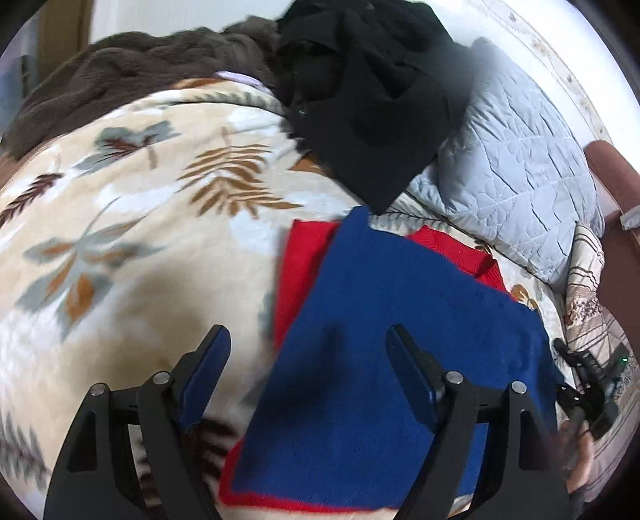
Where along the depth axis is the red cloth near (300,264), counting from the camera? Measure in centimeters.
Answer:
Looks like 19.0 cm.
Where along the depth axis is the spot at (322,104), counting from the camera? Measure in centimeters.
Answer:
Looks like 28.4 cm.
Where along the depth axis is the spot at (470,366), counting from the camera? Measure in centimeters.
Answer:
Looks like 16.5 cm.
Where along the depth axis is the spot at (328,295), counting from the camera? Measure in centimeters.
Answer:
Looks like 17.0 cm.
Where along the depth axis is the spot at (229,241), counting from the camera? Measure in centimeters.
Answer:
Looks like 20.4 cm.
